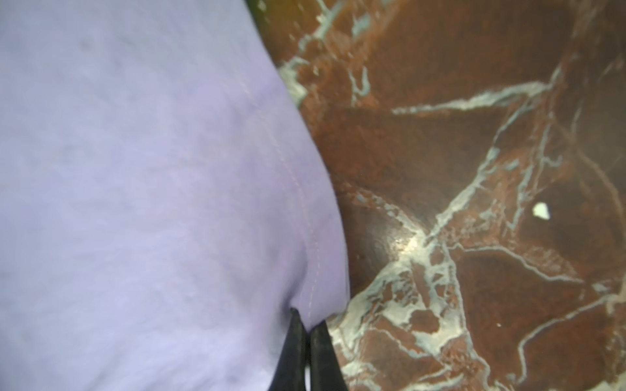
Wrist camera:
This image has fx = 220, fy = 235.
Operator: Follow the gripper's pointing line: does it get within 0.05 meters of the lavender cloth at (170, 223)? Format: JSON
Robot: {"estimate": false}
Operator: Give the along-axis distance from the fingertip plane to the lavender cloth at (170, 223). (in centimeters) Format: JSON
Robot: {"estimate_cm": 2.0}
